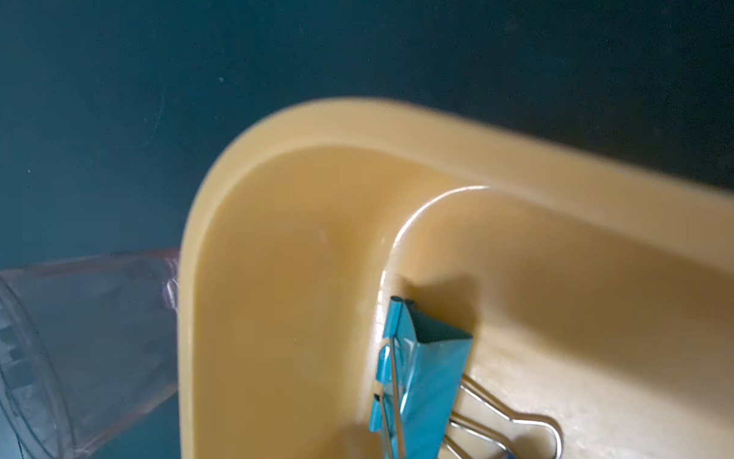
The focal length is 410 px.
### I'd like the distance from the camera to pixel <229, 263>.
87 mm

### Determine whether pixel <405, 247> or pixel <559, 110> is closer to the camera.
pixel <559, 110>

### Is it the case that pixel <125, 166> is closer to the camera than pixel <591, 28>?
nope

